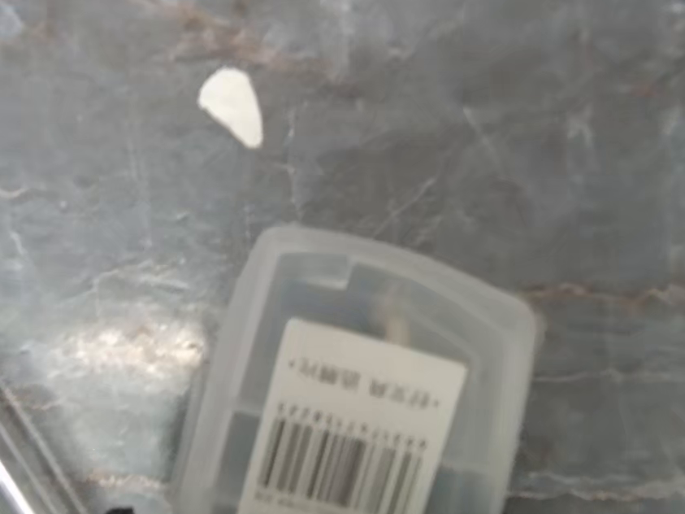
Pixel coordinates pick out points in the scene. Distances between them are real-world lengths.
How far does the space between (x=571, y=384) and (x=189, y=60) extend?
0.253 feet

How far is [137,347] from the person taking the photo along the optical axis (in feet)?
0.32

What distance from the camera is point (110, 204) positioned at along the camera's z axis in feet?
0.30

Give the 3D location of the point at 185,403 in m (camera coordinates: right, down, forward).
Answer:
(-0.029, 0.025, 0.099)

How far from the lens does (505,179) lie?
0.278ft

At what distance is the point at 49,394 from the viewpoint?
0.332ft

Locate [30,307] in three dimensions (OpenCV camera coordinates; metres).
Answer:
(-0.058, 0.009, 0.097)

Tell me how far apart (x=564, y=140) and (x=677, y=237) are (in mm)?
21

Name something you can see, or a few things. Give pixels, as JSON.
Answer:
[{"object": "clear barcoded compass set case", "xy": [353, 434]}]

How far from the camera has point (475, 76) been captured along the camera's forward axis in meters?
0.08

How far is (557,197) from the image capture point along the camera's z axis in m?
0.09

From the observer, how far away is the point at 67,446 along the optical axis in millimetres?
104

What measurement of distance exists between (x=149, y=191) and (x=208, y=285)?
0.059 ft

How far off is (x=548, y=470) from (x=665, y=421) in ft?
0.06

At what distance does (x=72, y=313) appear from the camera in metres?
0.10
